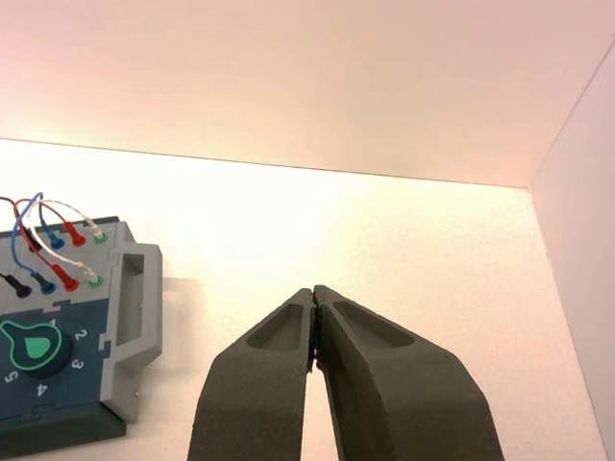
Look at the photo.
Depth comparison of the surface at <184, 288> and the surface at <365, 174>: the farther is the surface at <365, 174>.
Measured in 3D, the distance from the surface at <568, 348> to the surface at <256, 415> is five hundred eight millimetres.
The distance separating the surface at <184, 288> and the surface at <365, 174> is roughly three hundred twenty-two millimetres.
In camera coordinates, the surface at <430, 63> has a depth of five hundred one millimetres.
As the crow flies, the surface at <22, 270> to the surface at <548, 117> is six hundred fifty-one millimetres.
